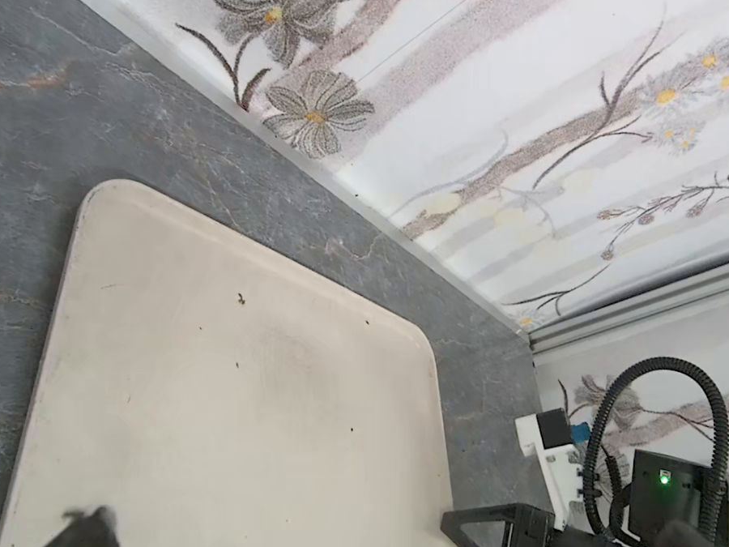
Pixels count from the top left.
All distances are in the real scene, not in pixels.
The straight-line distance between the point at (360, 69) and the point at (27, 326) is 34cm.
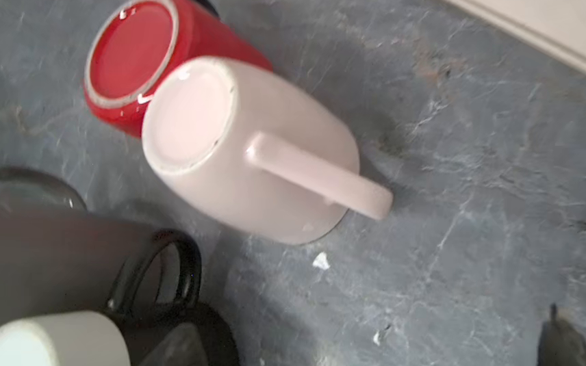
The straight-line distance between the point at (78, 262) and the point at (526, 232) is 24cm.
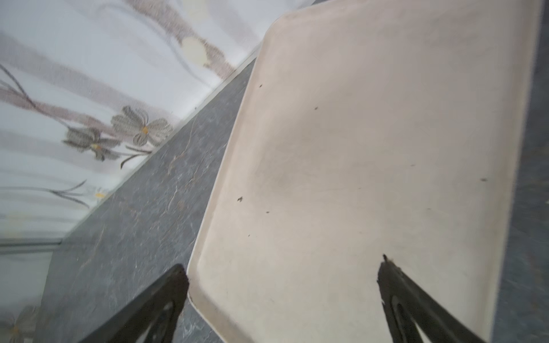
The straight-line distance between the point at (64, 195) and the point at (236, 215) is 57cm.
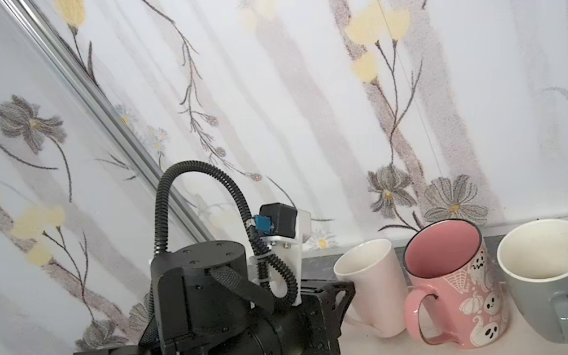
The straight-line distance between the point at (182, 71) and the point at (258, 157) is 19cm.
